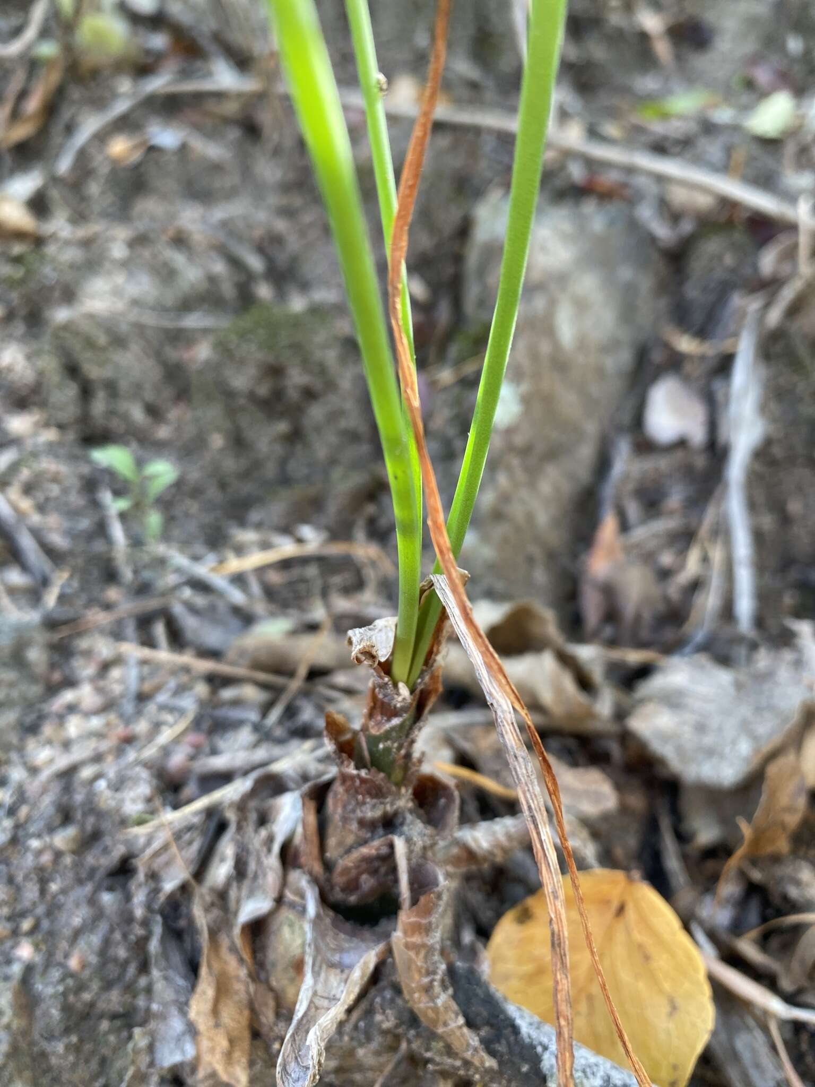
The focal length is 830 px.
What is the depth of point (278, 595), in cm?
22.2
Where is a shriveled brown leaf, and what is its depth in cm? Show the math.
Position in the image: (431, 967)
Endpoints: (411, 874), (476, 1066)
Apparent size = √((476 − 411)² + (1066 − 874)²) = 203 px
True size ≈ 3.2 cm
Depth = focal length × true size / apparent size = 830 × 3.2 / 203 = 13.1 cm
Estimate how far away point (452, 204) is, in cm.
28.0
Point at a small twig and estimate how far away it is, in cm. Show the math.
Position in the image: (467, 119)
Endpoints: (93, 119), (794, 206)
Apparent size = √((794 − 93)² + (206 − 119)²) = 706 px
True size ≈ 23.5 cm
Depth = focal length × true size / apparent size = 830 × 23.5 / 706 = 27.6 cm
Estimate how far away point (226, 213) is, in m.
0.27
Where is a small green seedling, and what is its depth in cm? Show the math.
Position in the image: (138, 485)
Endpoints: (114, 446), (163, 526)
Apparent size = √((163 − 114)² + (526 − 446)²) = 94 px
True size ≈ 2.4 cm
Depth = focal length × true size / apparent size = 830 × 2.4 / 94 = 21.2 cm
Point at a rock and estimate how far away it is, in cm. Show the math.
Position in the image: (556, 381)
Endpoints: (517, 594), (589, 202)
Apparent size = √((589 − 517)² + (594 − 202)²) = 399 px
True size ≈ 12.3 cm
Depth = focal length × true size / apparent size = 830 × 12.3 / 399 = 25.6 cm
